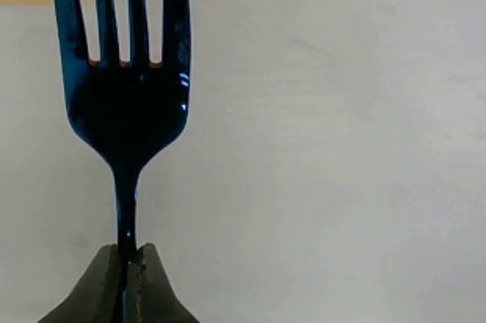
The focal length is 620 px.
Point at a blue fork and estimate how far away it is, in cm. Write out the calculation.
Pixel: (126, 108)
Edges: (65, 86), (188, 72)
Size in pixels = √((188 − 65)² + (86 − 72)²) = 124 px
True size ≈ 2.6 cm
Depth = focal length × true size / size in pixels = 620 × 2.6 / 124 = 13.0 cm
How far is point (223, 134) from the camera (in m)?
0.24
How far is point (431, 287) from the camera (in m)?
0.26
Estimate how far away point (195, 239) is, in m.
0.27
